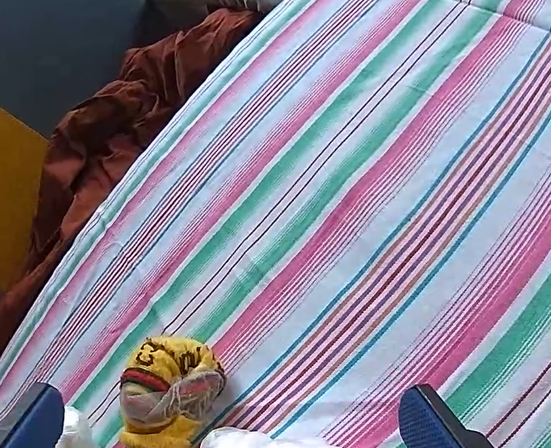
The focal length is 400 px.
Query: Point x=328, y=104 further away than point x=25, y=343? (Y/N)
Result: N
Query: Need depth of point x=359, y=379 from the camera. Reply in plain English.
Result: Point x=359, y=379 sits about 178 mm away.
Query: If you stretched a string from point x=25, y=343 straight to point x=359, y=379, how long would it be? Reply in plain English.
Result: Around 359 mm.
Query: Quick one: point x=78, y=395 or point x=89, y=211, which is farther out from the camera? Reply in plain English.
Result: Point x=89, y=211 is the farther one.
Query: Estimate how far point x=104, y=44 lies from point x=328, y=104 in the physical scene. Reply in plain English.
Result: Best guess: 679 mm.
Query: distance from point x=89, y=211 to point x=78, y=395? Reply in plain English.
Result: Just about 223 mm.
